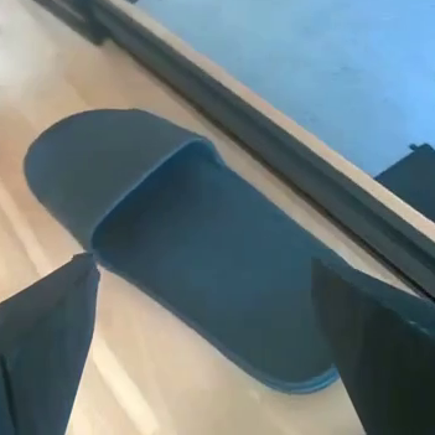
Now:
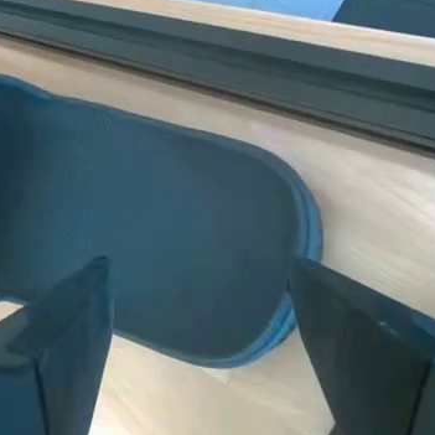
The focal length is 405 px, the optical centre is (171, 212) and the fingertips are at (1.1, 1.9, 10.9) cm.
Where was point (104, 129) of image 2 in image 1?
[247, 201]
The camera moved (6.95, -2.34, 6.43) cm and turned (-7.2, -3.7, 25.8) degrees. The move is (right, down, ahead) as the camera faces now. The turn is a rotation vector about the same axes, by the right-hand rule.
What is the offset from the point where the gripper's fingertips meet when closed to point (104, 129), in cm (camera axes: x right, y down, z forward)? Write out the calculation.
In image 1: (247, 201)
Lens distortion: small
With the camera's turn undone = (247, 201) rotated by (7.2, 3.7, -25.8) degrees = (251, 112)
Parallax in x = 251 - 104 = 147 px
Pixels from centre = 251 - 171 = 80 px
Depth = (focal length * move right - pixels from centre * move ahead) / parallax = (405 * 6.95 - 80 * 6.43) / 147 = (2814.75 - 514.4) / 147 = 2300.35 / 147 = 15.6 cm
Right of the camera = (x - centre x) * depth / focal length = (104 - 171) * 15.6 / 405 = -2.6 cm
Down from the camera = (y - centre y) * depth / focal length = (129 - 212) * 15.6 / 405 = -3.2 cm
Offset = (right, down, depth) - fingertips = (-2.6, -3.2, 15.6) - (1.1, 1.9, 10.9) = (-3.7, -5.1, 4.7) cm
Would closing now pinch that exact spot? no
